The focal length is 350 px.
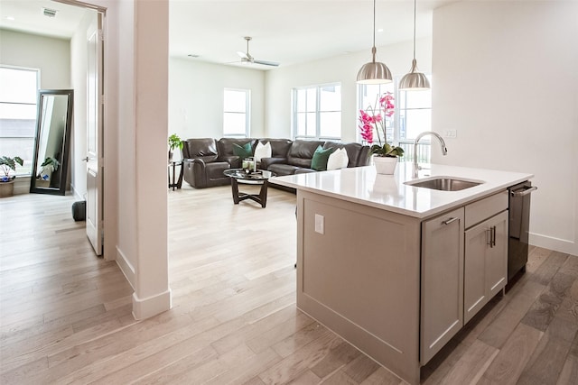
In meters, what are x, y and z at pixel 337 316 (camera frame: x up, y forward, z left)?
(-0.74, 2.11, -0.29)

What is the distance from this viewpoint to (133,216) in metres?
2.43

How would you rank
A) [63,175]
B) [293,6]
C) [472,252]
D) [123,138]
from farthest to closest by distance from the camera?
[63,175] → [293,6] → [123,138] → [472,252]

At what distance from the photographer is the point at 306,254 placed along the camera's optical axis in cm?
229

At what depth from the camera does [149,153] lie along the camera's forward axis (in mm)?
2229

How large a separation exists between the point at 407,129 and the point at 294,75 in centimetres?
341

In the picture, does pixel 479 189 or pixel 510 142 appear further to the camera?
pixel 510 142

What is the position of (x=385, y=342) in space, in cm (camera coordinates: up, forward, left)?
(-78, 183, -50)

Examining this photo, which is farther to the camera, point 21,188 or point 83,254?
point 21,188

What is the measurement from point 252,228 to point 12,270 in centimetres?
237

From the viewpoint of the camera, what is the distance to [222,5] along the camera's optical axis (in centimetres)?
450

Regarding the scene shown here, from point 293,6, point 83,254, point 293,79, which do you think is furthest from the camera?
point 293,79

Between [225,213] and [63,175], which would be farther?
[63,175]

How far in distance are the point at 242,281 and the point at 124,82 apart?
1816 mm

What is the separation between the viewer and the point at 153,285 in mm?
2340

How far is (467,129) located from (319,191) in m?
2.99

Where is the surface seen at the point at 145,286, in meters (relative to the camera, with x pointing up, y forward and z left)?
(-0.62, 2.31, 0.94)

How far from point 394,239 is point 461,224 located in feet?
1.55

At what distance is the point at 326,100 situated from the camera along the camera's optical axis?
26.4 ft

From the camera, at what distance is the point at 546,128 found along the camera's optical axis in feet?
11.7

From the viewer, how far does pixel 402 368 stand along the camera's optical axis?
5.74ft

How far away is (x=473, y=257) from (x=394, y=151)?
3.01 ft

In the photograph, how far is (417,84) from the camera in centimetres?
339
